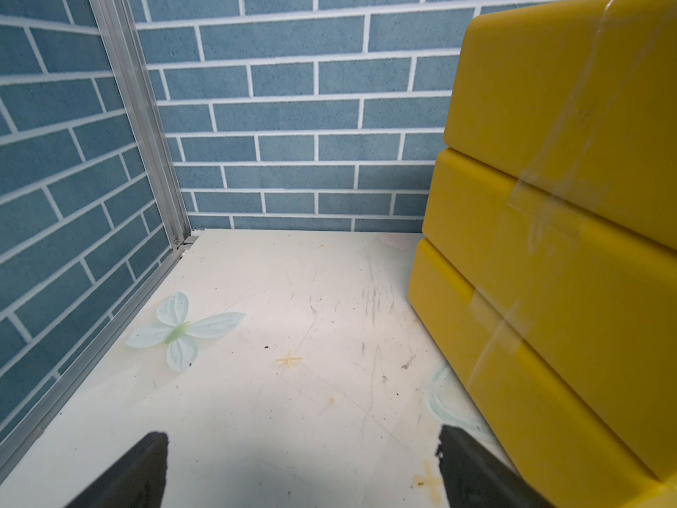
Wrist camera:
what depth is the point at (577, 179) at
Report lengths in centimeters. 14.8 centimeters.
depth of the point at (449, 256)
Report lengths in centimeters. 24.4 centimeters.
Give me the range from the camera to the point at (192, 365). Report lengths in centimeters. 24.2 centimeters.
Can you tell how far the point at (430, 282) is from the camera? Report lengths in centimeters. 27.2 centimeters.
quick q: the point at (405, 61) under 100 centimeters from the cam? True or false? True.
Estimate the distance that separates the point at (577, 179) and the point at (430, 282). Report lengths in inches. 5.5 inches.
